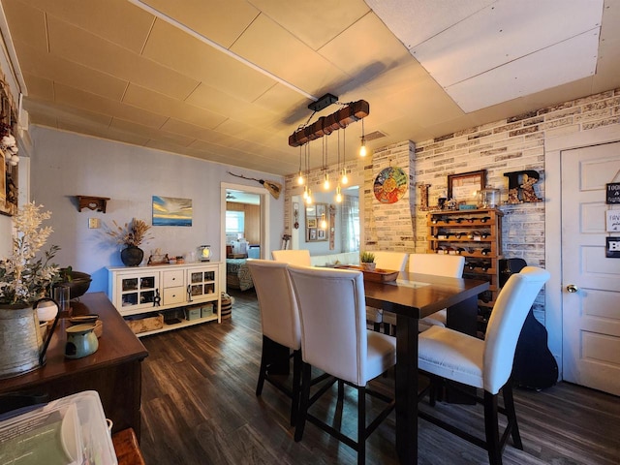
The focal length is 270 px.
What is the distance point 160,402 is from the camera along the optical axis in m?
2.09

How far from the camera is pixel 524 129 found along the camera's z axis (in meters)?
2.70

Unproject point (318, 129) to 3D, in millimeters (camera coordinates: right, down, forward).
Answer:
(72, -905, 2406)

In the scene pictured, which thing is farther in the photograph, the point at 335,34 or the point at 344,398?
the point at 344,398

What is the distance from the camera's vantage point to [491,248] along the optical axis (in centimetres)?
267

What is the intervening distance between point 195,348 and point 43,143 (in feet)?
9.36

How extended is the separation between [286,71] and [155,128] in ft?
6.22

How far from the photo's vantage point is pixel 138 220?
3697 millimetres

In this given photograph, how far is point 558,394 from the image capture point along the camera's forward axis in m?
2.24

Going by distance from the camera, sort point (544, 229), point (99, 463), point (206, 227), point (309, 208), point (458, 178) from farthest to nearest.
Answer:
point (309, 208) → point (206, 227) → point (458, 178) → point (544, 229) → point (99, 463)

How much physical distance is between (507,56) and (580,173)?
4.45 feet

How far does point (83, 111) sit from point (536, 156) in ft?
14.5

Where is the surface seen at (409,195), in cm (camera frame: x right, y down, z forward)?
(125, -47, 346)

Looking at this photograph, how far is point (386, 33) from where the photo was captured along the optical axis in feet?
5.42

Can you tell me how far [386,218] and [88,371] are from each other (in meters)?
3.33

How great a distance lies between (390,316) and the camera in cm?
264

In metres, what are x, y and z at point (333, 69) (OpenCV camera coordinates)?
(0.17, -1.18, 1.98)

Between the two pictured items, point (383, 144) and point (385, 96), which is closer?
point (385, 96)

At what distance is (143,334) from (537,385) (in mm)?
4093

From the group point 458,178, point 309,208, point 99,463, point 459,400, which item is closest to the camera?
point 99,463

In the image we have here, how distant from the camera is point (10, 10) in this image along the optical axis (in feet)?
4.89

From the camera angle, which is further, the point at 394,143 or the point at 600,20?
the point at 394,143

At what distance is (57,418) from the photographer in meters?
0.67
